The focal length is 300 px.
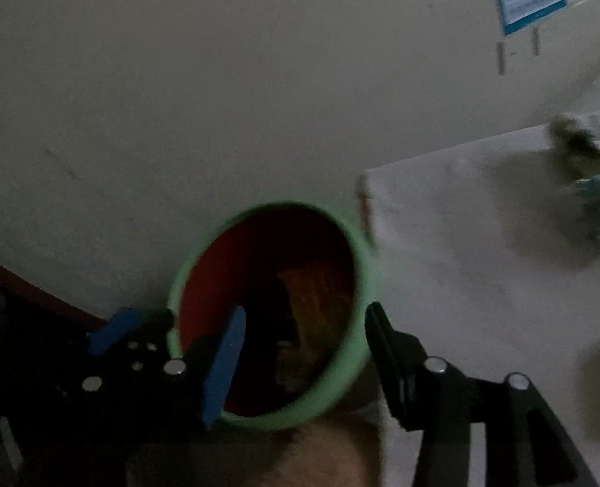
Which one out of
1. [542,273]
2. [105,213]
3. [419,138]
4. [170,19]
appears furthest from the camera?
[419,138]

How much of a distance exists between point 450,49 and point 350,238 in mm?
436

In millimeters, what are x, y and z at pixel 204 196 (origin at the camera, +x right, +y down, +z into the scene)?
(-154, -75, 452)

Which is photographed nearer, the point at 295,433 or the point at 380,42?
the point at 295,433

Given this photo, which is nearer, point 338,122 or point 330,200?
point 338,122

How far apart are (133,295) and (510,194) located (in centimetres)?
64.5

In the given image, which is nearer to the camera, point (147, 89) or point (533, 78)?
point (147, 89)

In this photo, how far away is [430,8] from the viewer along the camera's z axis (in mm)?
332

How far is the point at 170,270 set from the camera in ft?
1.736

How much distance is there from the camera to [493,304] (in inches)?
7.86

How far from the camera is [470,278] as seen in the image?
220mm

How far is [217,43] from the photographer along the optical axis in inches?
11.73

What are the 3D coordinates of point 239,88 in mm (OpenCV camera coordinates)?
(-82, -208, 353)

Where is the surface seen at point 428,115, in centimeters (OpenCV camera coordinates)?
(24.6, -24.6, 49.1)

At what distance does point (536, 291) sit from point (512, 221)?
7.1 cm

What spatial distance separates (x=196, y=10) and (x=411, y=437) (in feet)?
1.598

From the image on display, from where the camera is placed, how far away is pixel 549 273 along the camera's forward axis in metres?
0.181

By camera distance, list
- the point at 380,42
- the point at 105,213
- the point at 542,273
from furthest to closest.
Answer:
the point at 105,213 → the point at 380,42 → the point at 542,273

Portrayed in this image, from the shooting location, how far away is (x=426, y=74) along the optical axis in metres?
0.425

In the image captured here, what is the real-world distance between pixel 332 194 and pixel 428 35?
0.349 metres

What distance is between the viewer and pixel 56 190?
0.332 metres

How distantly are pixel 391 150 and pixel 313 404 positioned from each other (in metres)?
0.466

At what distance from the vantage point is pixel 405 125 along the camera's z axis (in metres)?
0.492
